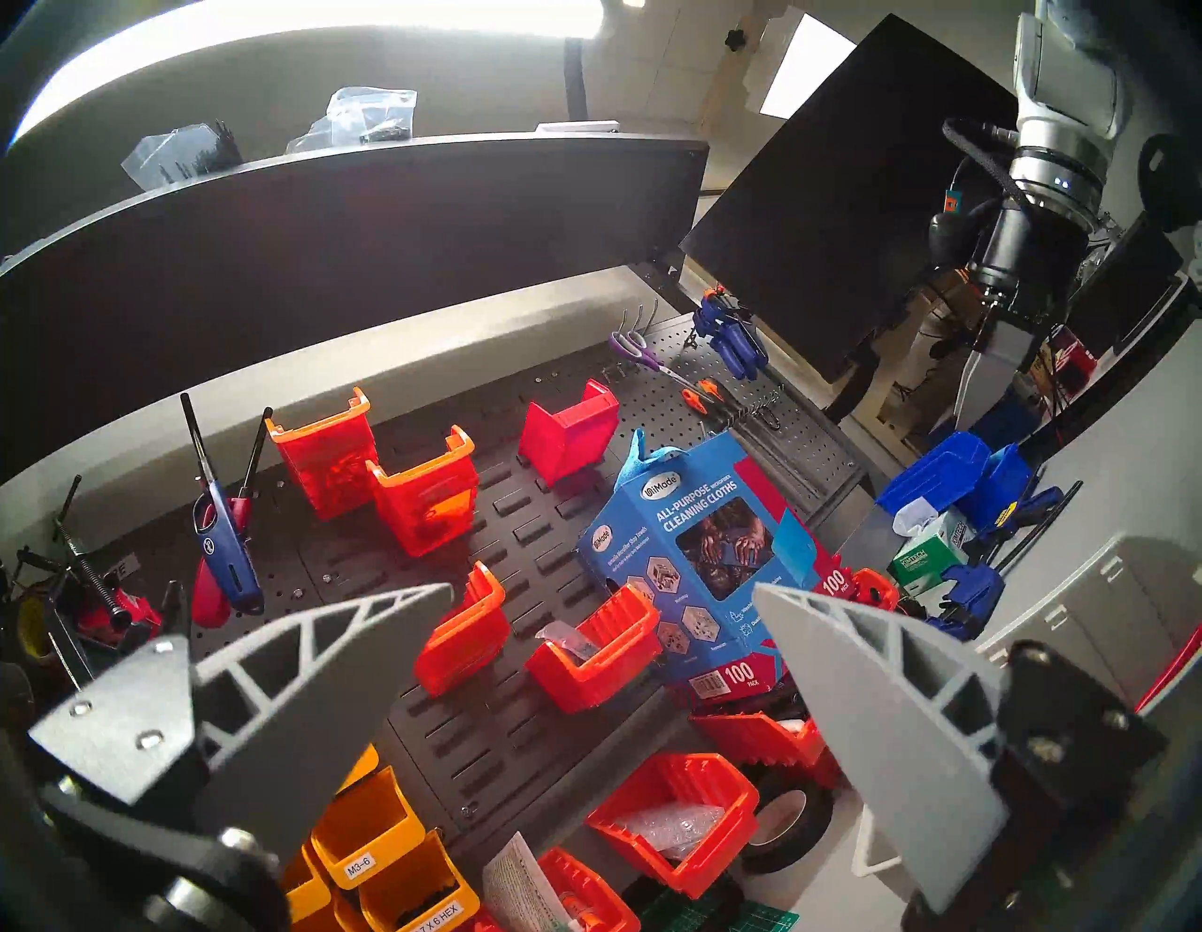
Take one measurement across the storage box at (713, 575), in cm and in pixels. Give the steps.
Actual size ≈ 23.3 cm
Opposite edges: (642, 472), (783, 674)
Size in pixels = √((783 − 642)² + (674 − 472)²) = 246 px
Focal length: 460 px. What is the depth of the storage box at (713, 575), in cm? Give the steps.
Distance = focal length × actual size ÷ size in pixels = 460 × 23.3 ÷ 246 = 43.6 cm
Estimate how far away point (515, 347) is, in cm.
98.7
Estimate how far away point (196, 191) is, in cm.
39.5
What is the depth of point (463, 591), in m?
0.553
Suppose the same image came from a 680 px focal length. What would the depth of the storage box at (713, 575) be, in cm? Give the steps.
Distance = focal length × actual size ÷ size in pixels = 680 × 23.3 ÷ 246 = 64.4 cm
